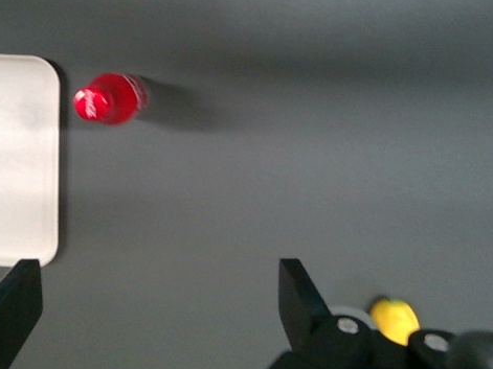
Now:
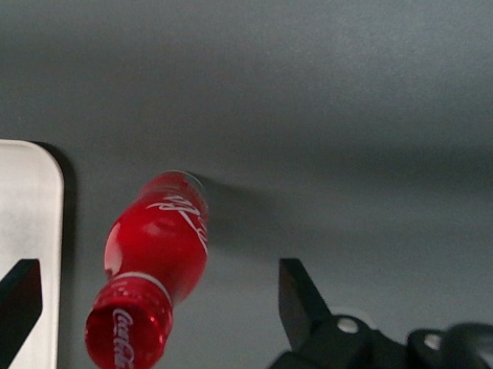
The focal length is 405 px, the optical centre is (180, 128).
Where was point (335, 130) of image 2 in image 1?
[229, 48]
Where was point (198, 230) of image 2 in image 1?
[132, 86]
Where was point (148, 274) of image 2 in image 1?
[102, 88]
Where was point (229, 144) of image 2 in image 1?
[163, 58]
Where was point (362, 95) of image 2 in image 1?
[245, 26]
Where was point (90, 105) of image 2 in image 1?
[75, 34]
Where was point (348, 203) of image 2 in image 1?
[237, 94]
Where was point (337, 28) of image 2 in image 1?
out of view
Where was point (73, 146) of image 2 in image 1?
[65, 61]
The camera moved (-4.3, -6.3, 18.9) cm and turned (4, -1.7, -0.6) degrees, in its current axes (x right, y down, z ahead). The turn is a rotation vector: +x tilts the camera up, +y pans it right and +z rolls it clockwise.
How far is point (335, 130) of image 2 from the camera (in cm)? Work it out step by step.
Same point in image 1: (229, 48)
Lens distortion: small
Without the rotation = (229, 48) rotated by (-4, 1.7, 0.6) degrees = (241, 77)
Parallax in x = 241 - 335 = -94 px
Pixels from centre = 241 - 180 = 61 px
Depth = (focal length * move right - pixels from centre * move ahead) / parallax = (405 * (-4.3) - 61 * 18.9) / (-94) = (-1741.5 - 1152.9) / (-94) = -2894.4 / (-94) = 30.8 cm
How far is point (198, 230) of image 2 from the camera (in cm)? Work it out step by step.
Same point in image 1: (132, 86)
Lens distortion: small
Without the rotation = (132, 86) rotated by (-4, 1.7, 0.6) degrees = (145, 114)
Parallax in y = 114 - 230 = -116 px
Pixels from centre = 114 - 128 = -14 px
Depth = (focal length * move down - pixels from centre * move ahead) / parallax = (405 * (-6.3) - (-14) * 18.9) / (-116) = (-2551.5 - (-264.6)) / (-116) = -2286.9 / (-116) = 19.7 cm
